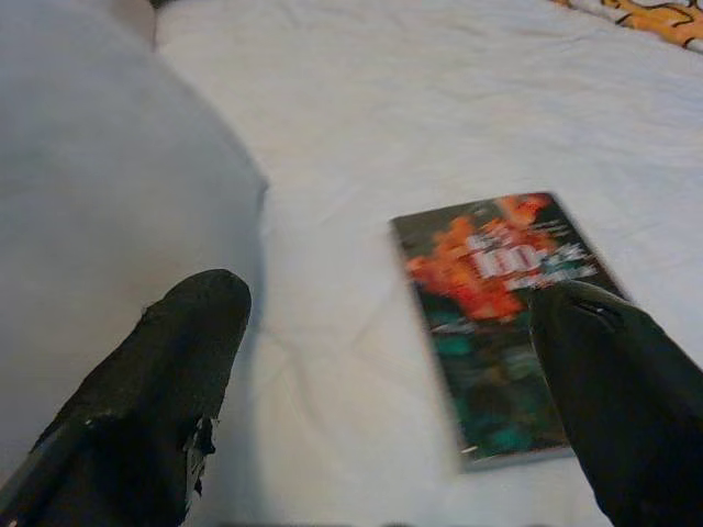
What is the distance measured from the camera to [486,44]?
2.186ft

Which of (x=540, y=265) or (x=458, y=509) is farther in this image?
(x=540, y=265)

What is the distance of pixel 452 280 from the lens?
316mm

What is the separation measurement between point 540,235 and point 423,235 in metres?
0.088

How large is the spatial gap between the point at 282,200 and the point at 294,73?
11.73 inches

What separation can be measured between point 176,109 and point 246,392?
0.169 m

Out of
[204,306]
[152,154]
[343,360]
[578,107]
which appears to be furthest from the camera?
[578,107]

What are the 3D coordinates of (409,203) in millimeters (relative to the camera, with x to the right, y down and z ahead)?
(46, -57, 395)

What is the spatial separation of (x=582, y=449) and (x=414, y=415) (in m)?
0.184

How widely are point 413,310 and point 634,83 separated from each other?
476 mm

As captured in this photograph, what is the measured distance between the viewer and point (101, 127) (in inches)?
7.30

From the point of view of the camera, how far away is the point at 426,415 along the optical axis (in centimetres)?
25.5

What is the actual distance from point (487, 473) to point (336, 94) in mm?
469

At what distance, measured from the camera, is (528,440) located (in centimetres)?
24.0

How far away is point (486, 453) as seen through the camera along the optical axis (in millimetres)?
239

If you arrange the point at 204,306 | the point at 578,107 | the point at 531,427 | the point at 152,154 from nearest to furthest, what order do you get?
the point at 204,306 < the point at 152,154 < the point at 531,427 < the point at 578,107

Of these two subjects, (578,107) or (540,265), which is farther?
(578,107)

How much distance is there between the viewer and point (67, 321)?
0.128 meters

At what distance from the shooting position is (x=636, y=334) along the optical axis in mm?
71

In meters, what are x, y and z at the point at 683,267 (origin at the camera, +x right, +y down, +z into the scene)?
(0.249, -0.001, 0.339)

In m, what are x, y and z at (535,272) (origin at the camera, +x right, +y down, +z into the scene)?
(0.126, 0.003, 0.315)

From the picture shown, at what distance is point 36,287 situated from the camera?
0.418 feet

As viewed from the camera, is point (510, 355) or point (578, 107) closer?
point (510, 355)
